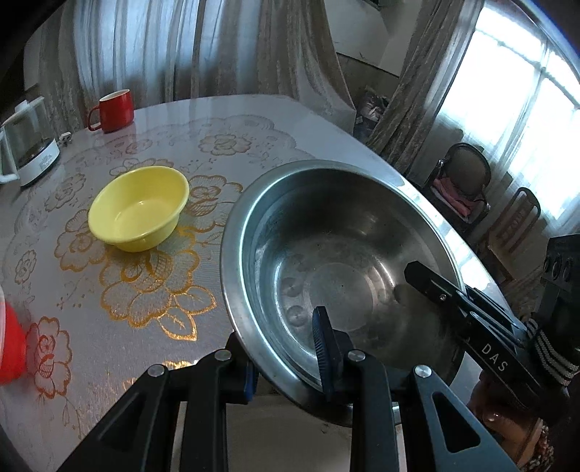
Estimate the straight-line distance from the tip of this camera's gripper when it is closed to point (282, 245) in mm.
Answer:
41

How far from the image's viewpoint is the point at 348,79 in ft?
5.780

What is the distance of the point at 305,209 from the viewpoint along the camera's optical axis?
144mm

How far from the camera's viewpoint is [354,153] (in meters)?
0.418

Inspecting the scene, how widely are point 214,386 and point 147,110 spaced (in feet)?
2.101

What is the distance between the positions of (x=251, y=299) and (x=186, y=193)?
156 mm

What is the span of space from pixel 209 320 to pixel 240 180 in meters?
0.191

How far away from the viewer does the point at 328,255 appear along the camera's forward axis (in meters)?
0.156

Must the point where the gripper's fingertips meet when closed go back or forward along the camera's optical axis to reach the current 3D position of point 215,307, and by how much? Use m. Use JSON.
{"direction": "forward", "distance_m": 0.048}

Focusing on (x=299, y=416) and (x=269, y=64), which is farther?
(x=269, y=64)

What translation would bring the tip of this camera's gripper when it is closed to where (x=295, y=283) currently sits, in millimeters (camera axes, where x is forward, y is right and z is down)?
(13, 5, -15)

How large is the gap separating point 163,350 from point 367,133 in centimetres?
258.3

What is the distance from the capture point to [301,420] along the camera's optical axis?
0.402 ft

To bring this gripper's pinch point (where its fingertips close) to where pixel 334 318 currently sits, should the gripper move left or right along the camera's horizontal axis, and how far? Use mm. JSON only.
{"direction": "right", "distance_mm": 30}

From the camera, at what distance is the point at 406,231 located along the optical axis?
157 millimetres

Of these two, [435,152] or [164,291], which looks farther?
[435,152]

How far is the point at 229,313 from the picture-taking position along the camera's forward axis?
0.078 metres

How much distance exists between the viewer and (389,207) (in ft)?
0.510

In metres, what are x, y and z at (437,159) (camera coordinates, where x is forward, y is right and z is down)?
(1.684, 1.472, -0.910)

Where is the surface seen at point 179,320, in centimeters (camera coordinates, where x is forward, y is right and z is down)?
(16.4, -9.1, 5.7)

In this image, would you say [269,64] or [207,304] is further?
[269,64]

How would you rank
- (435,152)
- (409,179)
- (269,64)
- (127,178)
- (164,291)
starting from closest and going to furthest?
1. (164,291)
2. (127,178)
3. (269,64)
4. (435,152)
5. (409,179)

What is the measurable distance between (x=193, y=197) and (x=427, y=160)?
2.323 metres

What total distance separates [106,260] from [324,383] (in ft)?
0.761

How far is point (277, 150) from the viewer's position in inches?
14.01

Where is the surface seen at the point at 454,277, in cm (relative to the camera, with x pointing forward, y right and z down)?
(13.0, 12.3, 1.8)

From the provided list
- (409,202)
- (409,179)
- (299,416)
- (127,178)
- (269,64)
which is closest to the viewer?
(299,416)
